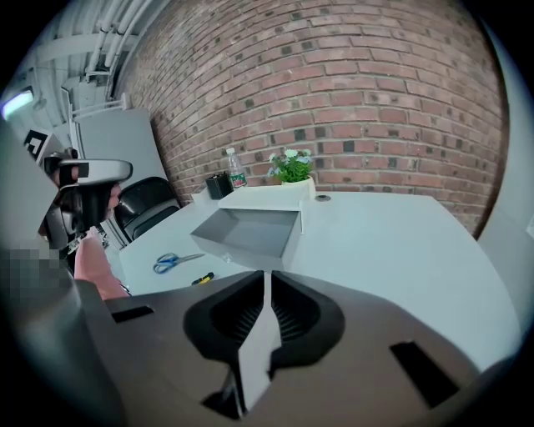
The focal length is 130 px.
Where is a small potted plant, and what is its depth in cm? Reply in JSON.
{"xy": [292, 168], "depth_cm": 39.0}
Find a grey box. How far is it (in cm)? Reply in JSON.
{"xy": [256, 239], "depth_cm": 29.3}
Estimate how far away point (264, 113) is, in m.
0.432
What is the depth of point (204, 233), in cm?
30.5
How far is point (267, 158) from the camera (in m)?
0.527
